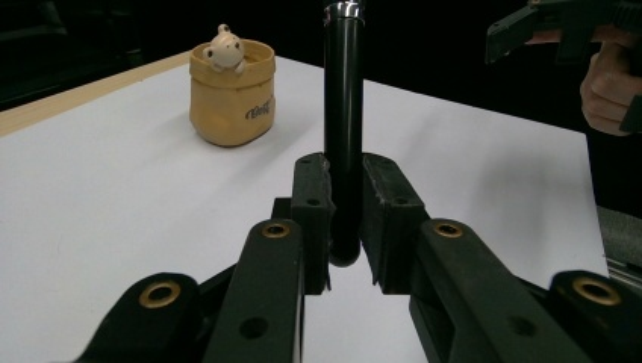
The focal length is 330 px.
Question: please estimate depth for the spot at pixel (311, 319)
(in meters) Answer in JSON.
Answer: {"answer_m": 0.190}

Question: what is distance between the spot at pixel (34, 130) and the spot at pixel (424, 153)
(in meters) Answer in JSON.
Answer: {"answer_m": 0.384}

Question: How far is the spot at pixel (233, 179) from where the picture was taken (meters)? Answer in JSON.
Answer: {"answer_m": 0.282}

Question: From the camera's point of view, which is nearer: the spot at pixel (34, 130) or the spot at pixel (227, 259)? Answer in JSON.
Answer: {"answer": "spot at pixel (227, 259)"}

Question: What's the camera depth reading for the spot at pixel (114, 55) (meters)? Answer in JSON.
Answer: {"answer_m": 1.078}

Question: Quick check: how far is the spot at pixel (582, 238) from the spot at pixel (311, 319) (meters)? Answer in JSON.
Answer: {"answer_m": 0.225}

